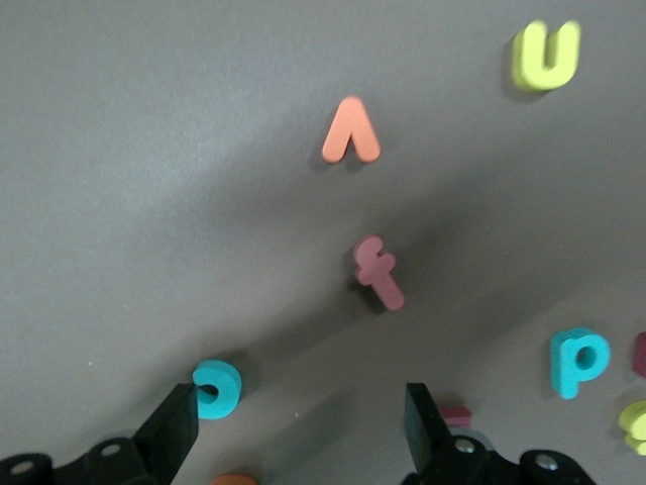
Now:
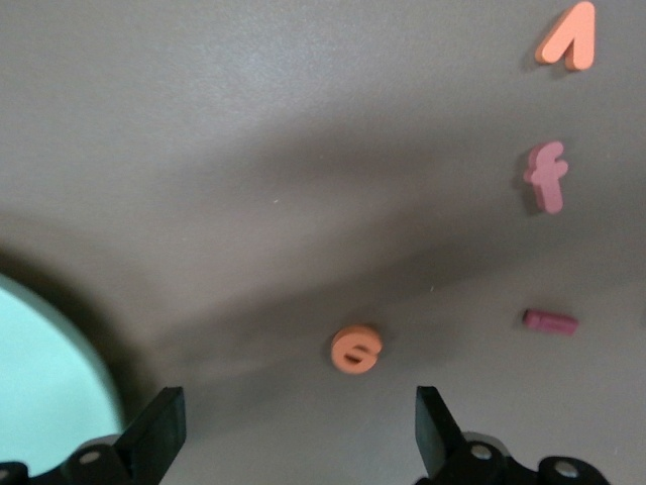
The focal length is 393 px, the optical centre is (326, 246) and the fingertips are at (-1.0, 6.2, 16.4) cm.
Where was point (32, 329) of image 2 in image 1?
out of view
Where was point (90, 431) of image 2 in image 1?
out of view
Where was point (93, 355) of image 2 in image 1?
out of view
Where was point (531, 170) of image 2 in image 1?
[358, 269]
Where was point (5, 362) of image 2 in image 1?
out of view
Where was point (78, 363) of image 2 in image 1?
out of view
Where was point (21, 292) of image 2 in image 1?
out of view
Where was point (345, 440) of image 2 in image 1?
out of view
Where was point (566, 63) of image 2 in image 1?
[356, 156]
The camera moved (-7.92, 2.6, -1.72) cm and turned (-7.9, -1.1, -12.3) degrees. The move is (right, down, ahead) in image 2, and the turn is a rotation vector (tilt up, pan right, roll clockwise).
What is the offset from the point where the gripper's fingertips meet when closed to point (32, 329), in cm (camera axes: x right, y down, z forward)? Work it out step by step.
In image 1: out of view, so can't triangulate
Depth by eye: about 19.8 cm
Right of the camera: about -15.0 cm
Down from the camera: about 4.2 cm
Offset = (right, down, depth) - fingertips = (-15.0, 4.2, 19.8) - (-1.0, 6.2, 16.4) = (-14.0, -2.0, 3.4) cm
Between the fingers? no
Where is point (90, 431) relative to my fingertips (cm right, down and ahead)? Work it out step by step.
In image 1: out of view, so can't triangulate
Depth by eye: about 21.7 cm
Right of the camera: about -13.2 cm
Down from the camera: about 10.4 cm
Offset = (right, down, depth) - fingertips = (-13.2, 10.4, 21.7) - (-1.0, 6.2, 16.4) = (-12.2, 4.2, 5.3) cm
Between the fingers? no
